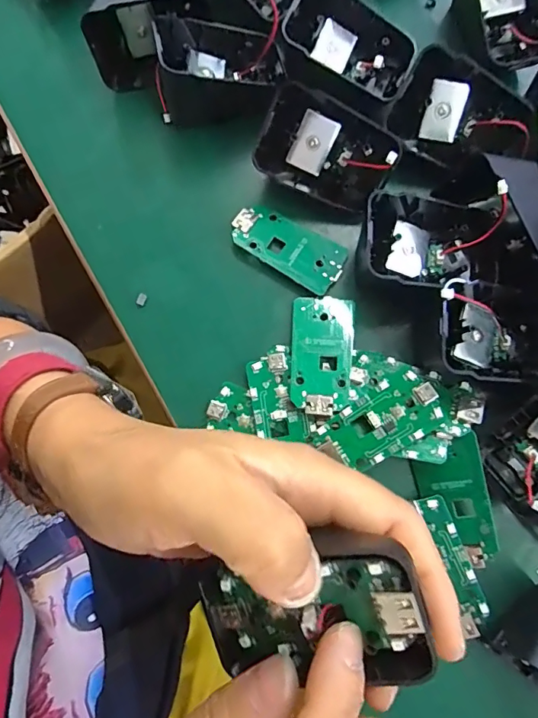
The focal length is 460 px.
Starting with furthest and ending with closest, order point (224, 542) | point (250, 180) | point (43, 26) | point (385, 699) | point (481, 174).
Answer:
point (43, 26) → point (250, 180) → point (481, 174) → point (385, 699) → point (224, 542)

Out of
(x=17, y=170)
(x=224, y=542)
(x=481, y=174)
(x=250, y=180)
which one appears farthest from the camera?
(x=17, y=170)

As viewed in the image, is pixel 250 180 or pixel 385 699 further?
pixel 250 180

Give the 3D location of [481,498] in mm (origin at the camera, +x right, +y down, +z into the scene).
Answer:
(100, 66, 217)

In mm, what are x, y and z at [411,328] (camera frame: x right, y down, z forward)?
(78, -17, 251)

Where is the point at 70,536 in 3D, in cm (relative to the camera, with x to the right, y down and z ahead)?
(-11.5, 10.3, 26.8)

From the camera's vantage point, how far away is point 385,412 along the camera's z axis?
223 millimetres

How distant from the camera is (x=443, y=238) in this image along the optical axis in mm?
240

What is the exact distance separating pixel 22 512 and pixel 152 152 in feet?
0.714

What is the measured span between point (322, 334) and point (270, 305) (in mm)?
33

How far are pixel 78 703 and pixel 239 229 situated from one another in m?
0.257

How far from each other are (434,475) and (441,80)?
19.9cm

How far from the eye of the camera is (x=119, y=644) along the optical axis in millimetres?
272

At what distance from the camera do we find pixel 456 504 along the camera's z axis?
0.222 metres

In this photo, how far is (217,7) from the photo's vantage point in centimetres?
25.1

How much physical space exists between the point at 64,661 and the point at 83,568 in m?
0.045

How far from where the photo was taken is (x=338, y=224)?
0.851ft

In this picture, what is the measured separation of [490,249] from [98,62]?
0.237 meters

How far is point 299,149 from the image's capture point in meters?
0.242

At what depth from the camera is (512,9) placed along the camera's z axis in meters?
0.257

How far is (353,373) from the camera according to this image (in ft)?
0.769
